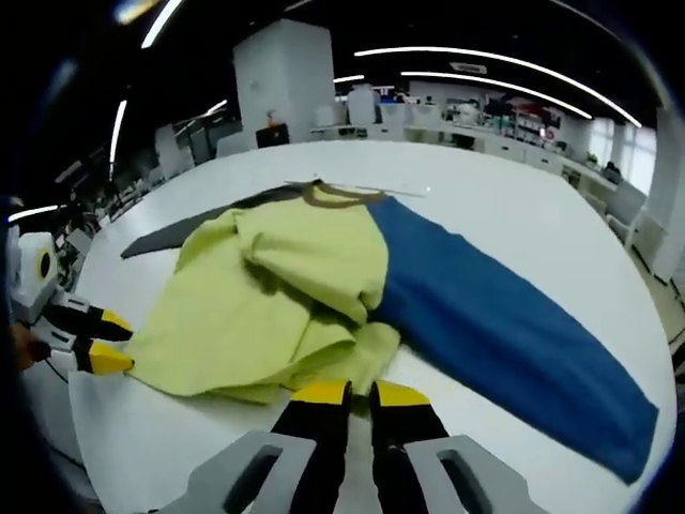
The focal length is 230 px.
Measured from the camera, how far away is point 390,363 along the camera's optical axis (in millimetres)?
127

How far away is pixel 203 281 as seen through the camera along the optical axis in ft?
0.64

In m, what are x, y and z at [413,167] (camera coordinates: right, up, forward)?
(0.131, 0.242, 0.453)

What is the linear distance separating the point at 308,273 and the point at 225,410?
0.347 feet

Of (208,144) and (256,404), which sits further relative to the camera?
(208,144)

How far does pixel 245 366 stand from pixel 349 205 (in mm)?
235

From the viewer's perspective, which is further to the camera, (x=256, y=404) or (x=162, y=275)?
(x=162, y=275)

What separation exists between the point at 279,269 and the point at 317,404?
0.10 meters

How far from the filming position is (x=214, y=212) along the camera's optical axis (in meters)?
0.36

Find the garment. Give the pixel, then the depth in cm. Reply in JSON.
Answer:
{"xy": [289, 289], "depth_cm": 16.7}

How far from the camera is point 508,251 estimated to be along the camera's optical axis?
7.89 inches

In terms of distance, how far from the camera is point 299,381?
0.12 m

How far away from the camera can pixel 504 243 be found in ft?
0.69

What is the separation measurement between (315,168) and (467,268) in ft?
1.48

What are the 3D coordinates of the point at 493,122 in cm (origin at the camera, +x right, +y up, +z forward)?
(338.4, 374.6, 381.1)

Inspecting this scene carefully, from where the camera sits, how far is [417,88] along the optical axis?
15.255ft

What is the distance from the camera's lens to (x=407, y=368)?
123mm

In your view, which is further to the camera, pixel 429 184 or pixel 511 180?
pixel 511 180
